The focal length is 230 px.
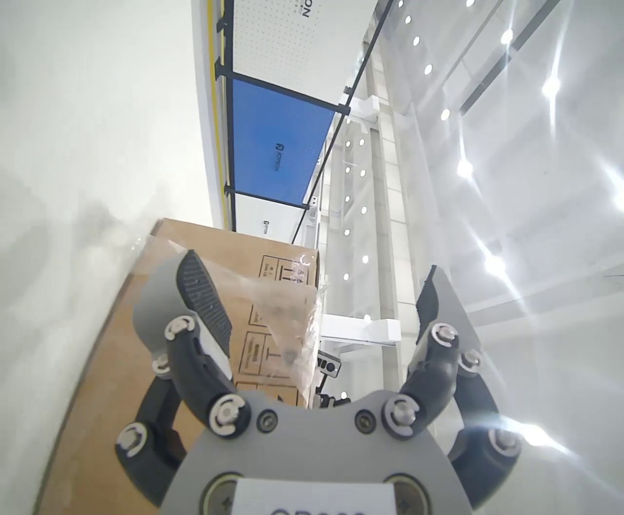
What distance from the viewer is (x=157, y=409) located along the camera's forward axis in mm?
73

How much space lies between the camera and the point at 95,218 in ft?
0.457

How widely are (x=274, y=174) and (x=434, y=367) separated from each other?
10.022ft

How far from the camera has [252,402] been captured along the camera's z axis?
6.3cm

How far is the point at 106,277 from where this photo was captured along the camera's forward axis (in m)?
0.161

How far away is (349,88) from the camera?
6.399ft

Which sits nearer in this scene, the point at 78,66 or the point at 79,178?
the point at 78,66

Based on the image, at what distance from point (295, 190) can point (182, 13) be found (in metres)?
3.029

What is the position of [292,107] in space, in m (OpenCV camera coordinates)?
(-0.238, -1.391, 2.123)

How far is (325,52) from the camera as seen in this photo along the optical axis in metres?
1.718

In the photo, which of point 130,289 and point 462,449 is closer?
point 462,449

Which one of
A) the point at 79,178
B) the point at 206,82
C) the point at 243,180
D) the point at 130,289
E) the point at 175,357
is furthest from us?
the point at 243,180

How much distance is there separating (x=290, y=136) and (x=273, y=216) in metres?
1.458

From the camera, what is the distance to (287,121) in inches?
88.57

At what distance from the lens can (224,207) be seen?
3251 mm

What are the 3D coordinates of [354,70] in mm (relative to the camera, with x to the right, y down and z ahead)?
(289, -1519, 1838)

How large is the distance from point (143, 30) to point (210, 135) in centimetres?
233.5

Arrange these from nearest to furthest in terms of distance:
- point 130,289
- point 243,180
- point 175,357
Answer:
1. point 175,357
2. point 130,289
3. point 243,180

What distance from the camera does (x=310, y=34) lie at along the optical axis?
5.319 feet

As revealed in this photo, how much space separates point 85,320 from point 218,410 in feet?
0.512

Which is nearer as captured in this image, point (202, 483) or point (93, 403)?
point (202, 483)

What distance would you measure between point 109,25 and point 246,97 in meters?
2.433

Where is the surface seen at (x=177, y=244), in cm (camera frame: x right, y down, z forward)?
(-13.2, -1.2, 21.5)
